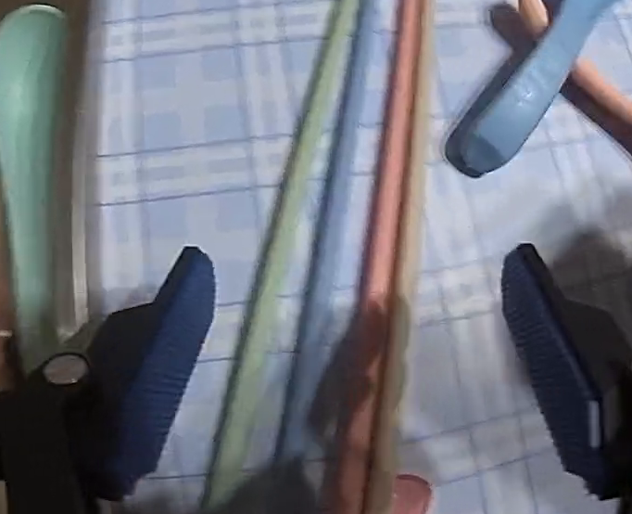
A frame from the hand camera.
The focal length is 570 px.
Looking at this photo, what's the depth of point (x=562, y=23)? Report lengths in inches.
6.8 inches
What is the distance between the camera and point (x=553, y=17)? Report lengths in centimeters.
19.4 centimeters
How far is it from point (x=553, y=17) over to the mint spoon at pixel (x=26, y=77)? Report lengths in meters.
0.194 meters
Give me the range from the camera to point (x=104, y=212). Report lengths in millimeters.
170 millimeters
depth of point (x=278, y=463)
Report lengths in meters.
0.162 meters
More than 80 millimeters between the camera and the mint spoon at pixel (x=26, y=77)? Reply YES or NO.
YES
